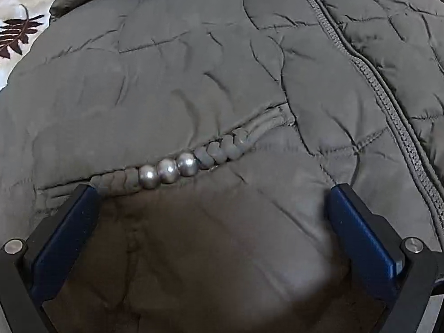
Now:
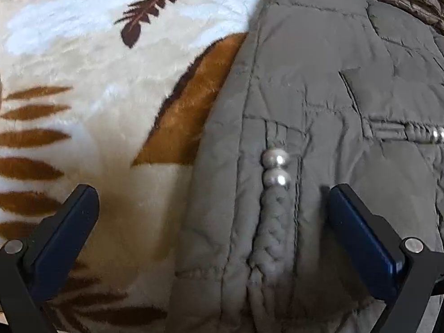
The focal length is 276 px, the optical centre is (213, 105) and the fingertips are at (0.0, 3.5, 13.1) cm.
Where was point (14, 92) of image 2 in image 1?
out of view
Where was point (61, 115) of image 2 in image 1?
out of view
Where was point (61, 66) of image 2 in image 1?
out of view
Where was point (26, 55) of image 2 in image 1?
out of view
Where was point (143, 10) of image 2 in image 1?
out of view
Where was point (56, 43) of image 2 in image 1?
out of view
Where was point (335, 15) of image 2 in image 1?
[57, 62]
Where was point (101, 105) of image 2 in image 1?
out of view
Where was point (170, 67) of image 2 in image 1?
out of view
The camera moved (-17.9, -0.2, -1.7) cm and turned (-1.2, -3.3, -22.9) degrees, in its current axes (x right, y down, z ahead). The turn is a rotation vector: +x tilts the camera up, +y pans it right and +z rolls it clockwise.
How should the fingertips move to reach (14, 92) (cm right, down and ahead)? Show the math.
In image 1: out of view, so can't triangulate
Depth by eye ~ 14.4 cm
Right of the camera ~ -12.8 cm
Down from the camera ~ -0.9 cm
Offset = (right, down, depth) - fingertips = (-12.8, -0.9, 14.4) - (0.0, 3.5, 13.1) = (-12.8, -4.4, 1.3) cm
Between the fingers? no
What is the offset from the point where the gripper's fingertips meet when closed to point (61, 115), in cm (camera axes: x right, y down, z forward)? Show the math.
In image 1: out of view, so can't triangulate
Depth by eye ~ 13.9 cm
Right of the camera ~ -8.6 cm
Down from the camera ~ 0.5 cm
Offset = (right, down, depth) - fingertips = (-8.6, 0.5, 13.9) - (0.0, 3.5, 13.1) = (-8.6, -3.0, 0.8) cm
Between the fingers? no
